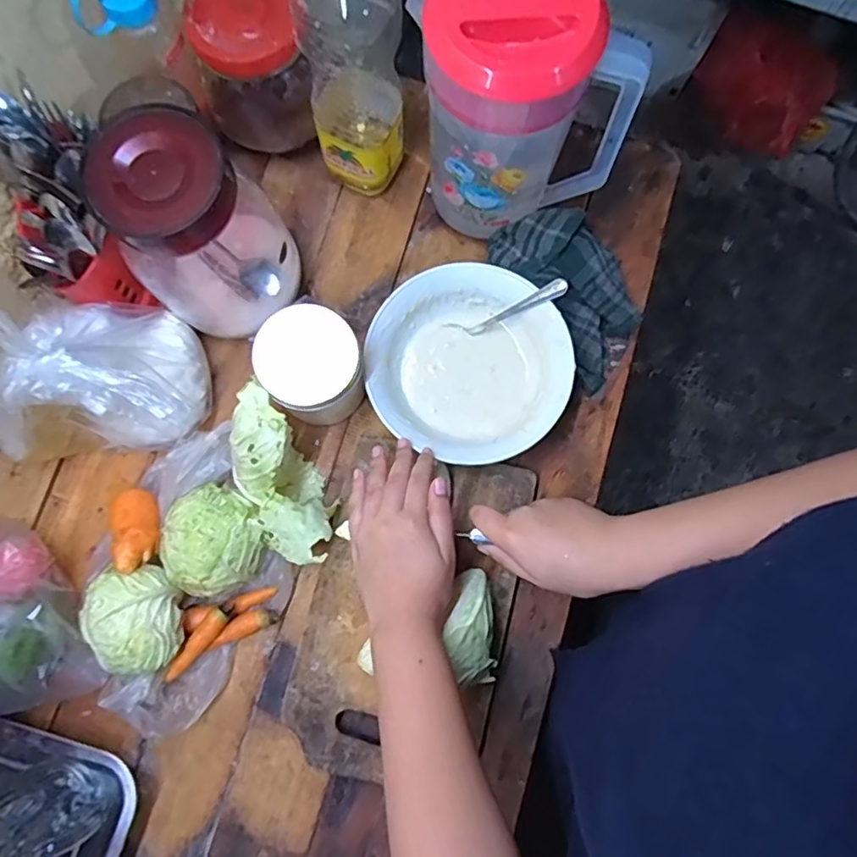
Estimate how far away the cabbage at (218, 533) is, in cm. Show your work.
Endpoints: (212, 482), (212, 598)
True size ≈ 10.4 cm
Size in pixels = 598 - 482 = 116 px
Focal length ≈ 580 px
Distance from the camera = focal length * true size / size in pixels = 580 * 10.4 / 116 = 52.0 cm
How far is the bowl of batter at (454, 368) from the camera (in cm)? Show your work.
Endpoints: (363, 364), (575, 364)
True size ≈ 20.3 cm
Size in pixels = 575 - 363 = 212 px
Distance from the camera = focal length * true size / size in pixels = 580 * 20.3 / 212 = 55.5 cm
